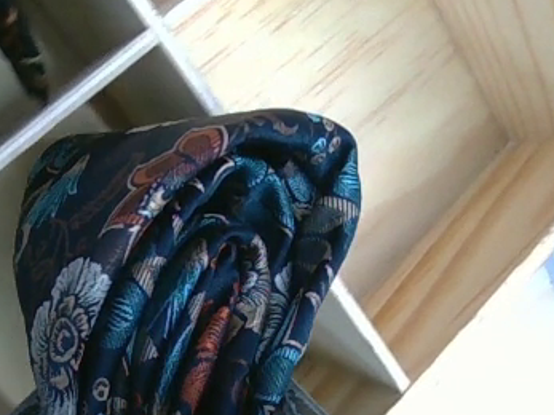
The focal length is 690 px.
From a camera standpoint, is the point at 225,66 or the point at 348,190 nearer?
the point at 348,190

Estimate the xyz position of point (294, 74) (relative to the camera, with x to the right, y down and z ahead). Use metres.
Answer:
(0.004, -0.039, 0.213)

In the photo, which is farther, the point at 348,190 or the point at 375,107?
the point at 375,107

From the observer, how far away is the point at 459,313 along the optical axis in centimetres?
19.4

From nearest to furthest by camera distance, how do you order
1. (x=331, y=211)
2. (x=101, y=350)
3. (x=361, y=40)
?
(x=101, y=350)
(x=331, y=211)
(x=361, y=40)

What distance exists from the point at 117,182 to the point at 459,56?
0.159 m

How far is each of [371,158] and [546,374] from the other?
4.86 inches

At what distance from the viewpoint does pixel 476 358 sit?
26.1 cm

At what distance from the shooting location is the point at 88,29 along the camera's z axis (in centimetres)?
15.7

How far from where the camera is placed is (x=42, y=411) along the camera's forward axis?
98 millimetres

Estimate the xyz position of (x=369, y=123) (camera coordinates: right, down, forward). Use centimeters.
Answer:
(2.8, -2.6, 22.7)

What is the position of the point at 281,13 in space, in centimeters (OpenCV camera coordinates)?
(0.0, -5.6, 21.0)

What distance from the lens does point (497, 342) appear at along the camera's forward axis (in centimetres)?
26.6

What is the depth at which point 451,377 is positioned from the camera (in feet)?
0.835

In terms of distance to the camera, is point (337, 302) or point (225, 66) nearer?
point (337, 302)

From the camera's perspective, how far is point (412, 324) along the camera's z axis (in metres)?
0.201

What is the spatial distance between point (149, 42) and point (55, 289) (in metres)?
0.058

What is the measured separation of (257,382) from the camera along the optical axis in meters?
0.117

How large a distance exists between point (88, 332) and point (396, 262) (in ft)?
0.485

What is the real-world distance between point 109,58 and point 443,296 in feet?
0.388

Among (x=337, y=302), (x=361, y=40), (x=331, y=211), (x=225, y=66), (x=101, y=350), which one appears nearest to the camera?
(x=101, y=350)

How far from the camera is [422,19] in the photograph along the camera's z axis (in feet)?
0.775

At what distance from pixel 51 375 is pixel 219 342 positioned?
0.029 meters
